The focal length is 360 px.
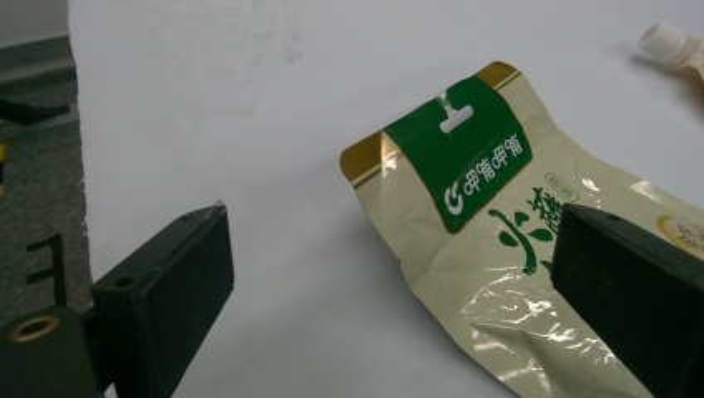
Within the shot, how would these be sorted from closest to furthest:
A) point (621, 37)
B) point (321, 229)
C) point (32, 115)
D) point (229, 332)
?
1. point (229, 332)
2. point (321, 229)
3. point (621, 37)
4. point (32, 115)

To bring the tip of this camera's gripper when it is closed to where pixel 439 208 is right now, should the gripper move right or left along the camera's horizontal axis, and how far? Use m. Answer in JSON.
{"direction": "right", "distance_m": 0.024}

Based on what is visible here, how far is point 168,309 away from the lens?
65 mm

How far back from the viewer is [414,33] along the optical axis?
242 millimetres

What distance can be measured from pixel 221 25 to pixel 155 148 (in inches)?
4.41

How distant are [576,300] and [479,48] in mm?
195

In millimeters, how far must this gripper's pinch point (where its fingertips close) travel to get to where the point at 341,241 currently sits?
41

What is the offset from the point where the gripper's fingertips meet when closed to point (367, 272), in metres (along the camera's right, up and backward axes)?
(-0.004, -0.023, -0.029)

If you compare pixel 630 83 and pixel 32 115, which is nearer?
pixel 630 83

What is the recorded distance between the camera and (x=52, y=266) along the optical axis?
85.6 cm

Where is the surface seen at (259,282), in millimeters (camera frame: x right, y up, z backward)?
(-35, -33, -138)

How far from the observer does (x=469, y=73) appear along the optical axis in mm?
218

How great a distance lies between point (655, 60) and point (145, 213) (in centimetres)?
30.9

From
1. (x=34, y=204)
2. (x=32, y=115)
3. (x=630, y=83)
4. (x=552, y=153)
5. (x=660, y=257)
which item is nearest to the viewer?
(x=660, y=257)

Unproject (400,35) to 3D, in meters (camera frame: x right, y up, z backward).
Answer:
(0.034, 0.109, -0.240)

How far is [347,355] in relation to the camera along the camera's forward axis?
124 mm

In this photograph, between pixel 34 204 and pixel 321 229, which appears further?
pixel 34 204

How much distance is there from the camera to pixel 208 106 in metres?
0.19

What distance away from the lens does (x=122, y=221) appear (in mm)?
151

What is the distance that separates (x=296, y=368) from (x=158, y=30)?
23.0 cm

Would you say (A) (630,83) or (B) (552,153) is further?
(A) (630,83)

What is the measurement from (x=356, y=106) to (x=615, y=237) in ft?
0.48

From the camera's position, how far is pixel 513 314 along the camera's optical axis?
13.4cm

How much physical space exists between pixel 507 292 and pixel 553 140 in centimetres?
9.5

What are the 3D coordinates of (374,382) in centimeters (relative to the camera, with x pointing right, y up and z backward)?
(0.8, -6.1, -11.9)

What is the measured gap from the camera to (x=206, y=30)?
236mm

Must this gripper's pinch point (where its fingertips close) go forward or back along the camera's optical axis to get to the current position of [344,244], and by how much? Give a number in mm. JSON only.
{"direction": "forward", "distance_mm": 36}
